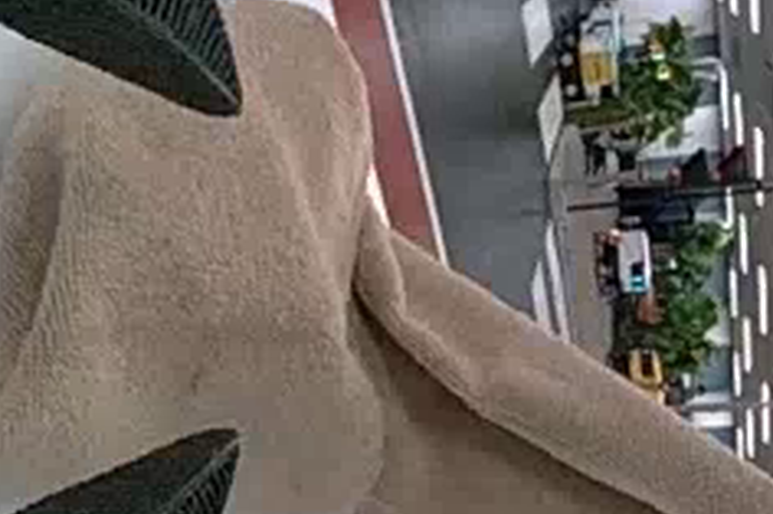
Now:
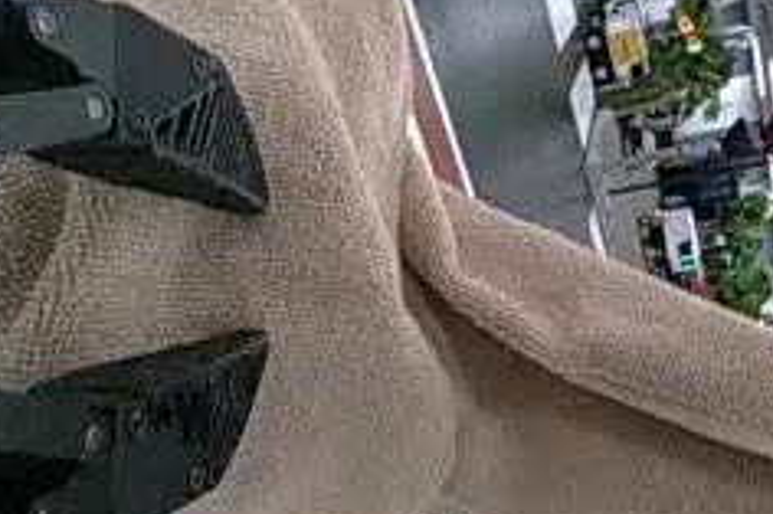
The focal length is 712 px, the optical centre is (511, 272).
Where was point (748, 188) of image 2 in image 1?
[703, 215]
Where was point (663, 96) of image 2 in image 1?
[629, 119]
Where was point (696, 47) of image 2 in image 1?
[665, 75]
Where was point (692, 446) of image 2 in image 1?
[567, 480]
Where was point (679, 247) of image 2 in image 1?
[632, 267]
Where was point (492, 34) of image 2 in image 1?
[467, 43]
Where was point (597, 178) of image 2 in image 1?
[557, 193]
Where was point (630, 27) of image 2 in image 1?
[604, 49]
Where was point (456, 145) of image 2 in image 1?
[420, 151]
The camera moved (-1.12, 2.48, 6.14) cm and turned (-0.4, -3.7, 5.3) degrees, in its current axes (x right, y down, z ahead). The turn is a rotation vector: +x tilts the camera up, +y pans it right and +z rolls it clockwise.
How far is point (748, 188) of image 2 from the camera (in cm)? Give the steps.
Same point in image 1: (703, 215)
Lens distortion: small
With the camera's turn undone = (703, 215) rotated by (0.4, 3.7, -5.3) degrees = (747, 189)
Parallax in x = 747 − 748 = -1 px, too small to triangulate
Depth by eye ≈ 1230.0 cm
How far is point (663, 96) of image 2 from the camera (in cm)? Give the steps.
Same point in image 1: (629, 119)
Lens distortion: small
With the camera's turn undone = (629, 119) rotated by (0.4, 3.7, -5.3) degrees = (662, 99)
Parallax in y = 99 − 96 = 3 px, too small to triangulate
Depth by eye ≈ 863.8 cm
